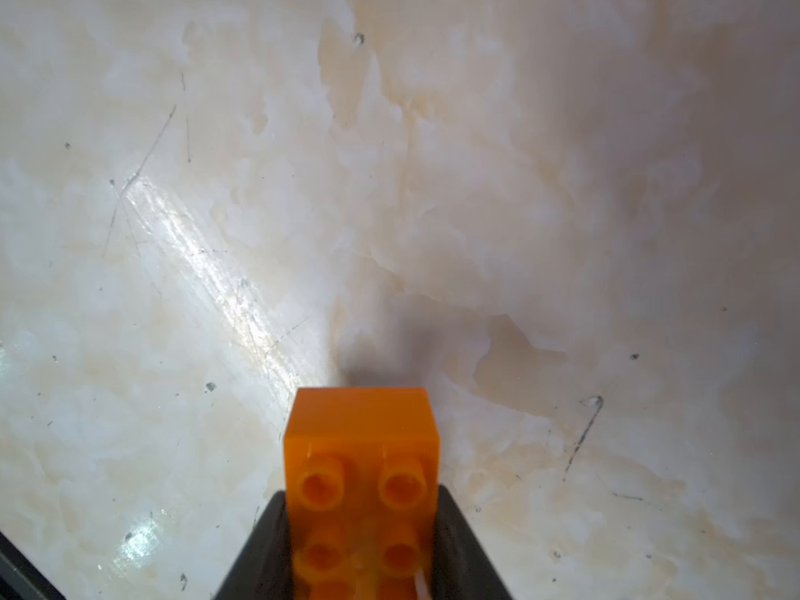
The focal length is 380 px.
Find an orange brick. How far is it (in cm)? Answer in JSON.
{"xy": [362, 438], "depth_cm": 7.9}
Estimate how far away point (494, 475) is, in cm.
14.9
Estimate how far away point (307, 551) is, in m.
0.078
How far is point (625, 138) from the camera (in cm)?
12.3
